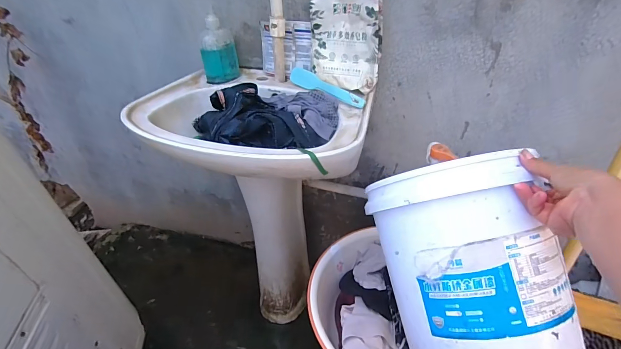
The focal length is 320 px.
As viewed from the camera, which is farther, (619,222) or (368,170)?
(368,170)

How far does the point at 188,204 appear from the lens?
1250mm

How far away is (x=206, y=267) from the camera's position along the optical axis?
1.27 metres

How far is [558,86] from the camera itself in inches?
25.53

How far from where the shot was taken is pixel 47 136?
1225 mm

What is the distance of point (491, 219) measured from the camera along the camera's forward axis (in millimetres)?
387

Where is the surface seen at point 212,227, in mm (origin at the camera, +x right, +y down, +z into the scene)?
(-403, 216, 1305)

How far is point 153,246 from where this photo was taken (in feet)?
4.37

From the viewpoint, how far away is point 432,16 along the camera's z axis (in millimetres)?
645

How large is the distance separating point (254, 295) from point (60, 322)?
0.61 metres

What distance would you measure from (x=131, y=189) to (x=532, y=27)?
1.38m

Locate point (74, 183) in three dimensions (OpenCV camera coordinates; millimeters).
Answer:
(-1058, 39, 1423)

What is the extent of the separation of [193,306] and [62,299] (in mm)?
595

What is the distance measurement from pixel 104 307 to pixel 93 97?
0.69 metres

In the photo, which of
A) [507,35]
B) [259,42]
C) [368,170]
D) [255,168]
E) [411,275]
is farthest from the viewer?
[368,170]

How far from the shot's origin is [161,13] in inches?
31.38

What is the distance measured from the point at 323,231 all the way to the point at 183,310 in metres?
0.58

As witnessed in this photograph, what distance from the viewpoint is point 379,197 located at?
469mm

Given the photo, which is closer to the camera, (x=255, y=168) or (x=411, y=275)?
(x=411, y=275)

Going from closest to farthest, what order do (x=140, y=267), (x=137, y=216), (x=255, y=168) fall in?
(x=255, y=168) → (x=140, y=267) → (x=137, y=216)

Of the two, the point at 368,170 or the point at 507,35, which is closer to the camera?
the point at 507,35

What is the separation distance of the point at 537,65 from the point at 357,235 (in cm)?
51.9

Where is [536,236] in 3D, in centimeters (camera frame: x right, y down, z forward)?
(27.7, 7.6, 38.9)
